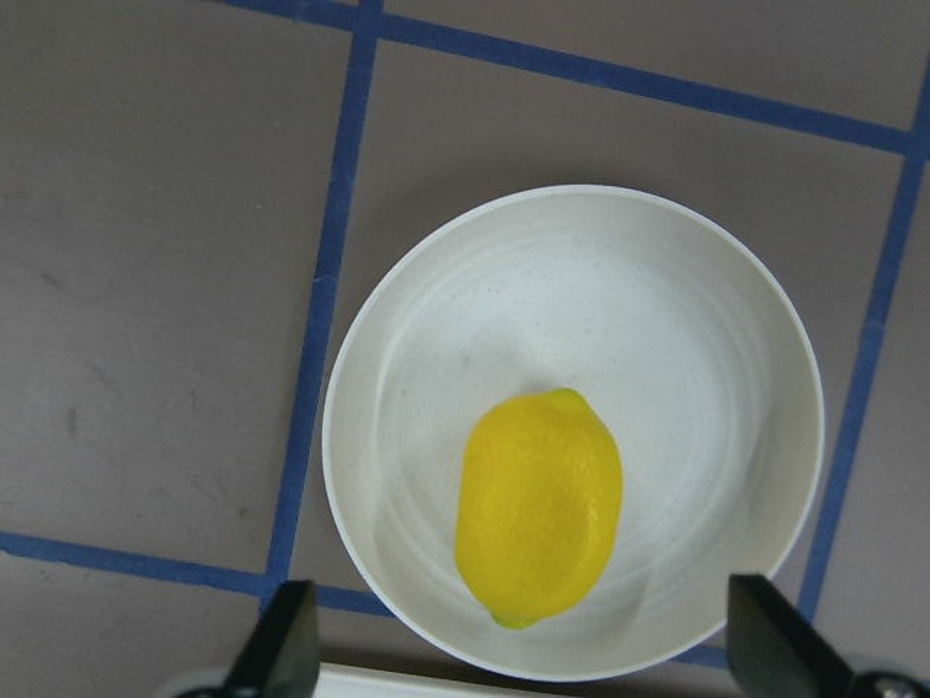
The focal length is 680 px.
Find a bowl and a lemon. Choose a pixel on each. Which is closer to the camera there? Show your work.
Bowl: at (612, 294), depth ≈ 28.0 cm
Lemon: at (541, 495), depth ≈ 23.8 cm
Comparison: 23.8 < 28.0
Closer to the camera: lemon
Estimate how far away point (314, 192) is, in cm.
27.3
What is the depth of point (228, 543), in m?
0.290
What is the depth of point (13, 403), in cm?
27.8
